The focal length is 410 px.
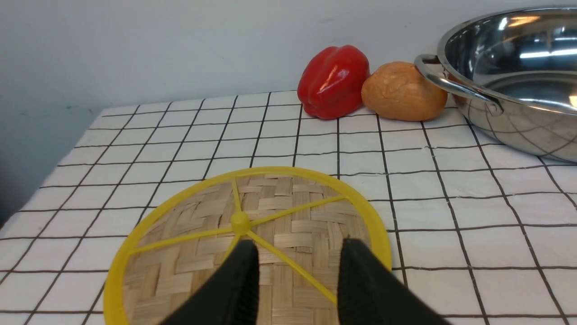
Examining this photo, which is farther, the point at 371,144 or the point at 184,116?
the point at 184,116

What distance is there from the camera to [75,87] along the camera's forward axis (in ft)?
1.768

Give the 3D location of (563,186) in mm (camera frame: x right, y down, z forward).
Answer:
(229, 16, 343)

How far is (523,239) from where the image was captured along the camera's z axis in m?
0.303

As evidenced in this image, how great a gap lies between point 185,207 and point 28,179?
42.9 cm

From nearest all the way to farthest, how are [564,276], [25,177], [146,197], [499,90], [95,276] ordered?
[564,276], [95,276], [146,197], [499,90], [25,177]

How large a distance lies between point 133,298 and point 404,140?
290mm

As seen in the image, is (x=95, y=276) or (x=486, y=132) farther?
(x=486, y=132)

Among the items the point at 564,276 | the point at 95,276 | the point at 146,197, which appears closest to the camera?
the point at 564,276

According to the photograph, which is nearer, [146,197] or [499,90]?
[146,197]

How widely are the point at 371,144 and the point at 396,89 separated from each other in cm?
6.0

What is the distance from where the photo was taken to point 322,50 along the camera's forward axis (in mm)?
505

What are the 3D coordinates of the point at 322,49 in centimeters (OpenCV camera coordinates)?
(4.0, -14.6, 50.5)

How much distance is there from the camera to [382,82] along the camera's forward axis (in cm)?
42.2

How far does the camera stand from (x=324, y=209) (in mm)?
329

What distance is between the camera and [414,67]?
418mm

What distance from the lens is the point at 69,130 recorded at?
0.581m

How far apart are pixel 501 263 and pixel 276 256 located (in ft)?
0.520

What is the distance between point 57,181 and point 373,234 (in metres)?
0.332

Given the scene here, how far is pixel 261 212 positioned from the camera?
0.330 m

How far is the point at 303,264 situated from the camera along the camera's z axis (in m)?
0.283

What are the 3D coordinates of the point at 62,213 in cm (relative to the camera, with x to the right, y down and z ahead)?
(-21.5, 4.3, 38.7)

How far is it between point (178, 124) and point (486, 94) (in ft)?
1.105
